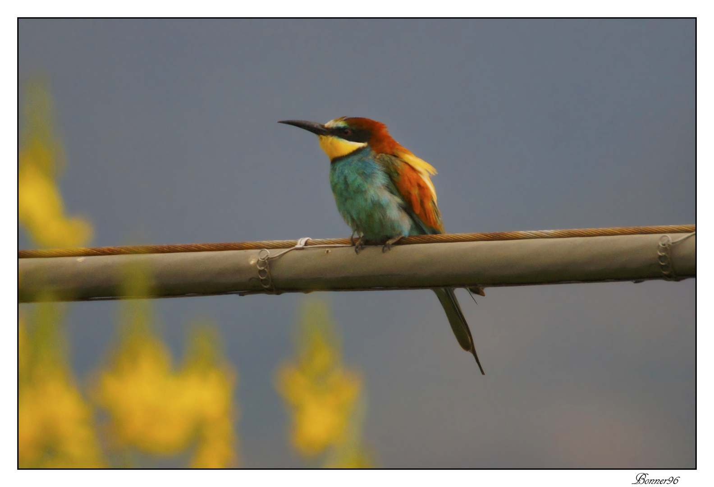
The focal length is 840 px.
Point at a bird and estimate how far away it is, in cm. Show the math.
Pixel: (385, 195)
Edge pixels: (336, 118), (483, 374)
Size in the image = sqrt((483 - 336)^2 + (374 - 118)^2) = 295 px
Actual size: about 26.2 cm
Depth = focal length * actual size / size in the image = 840 * 26.2 / 295 = 74.6 cm
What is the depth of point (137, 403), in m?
0.352
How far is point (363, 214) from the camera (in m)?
0.735
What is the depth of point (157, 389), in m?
0.356
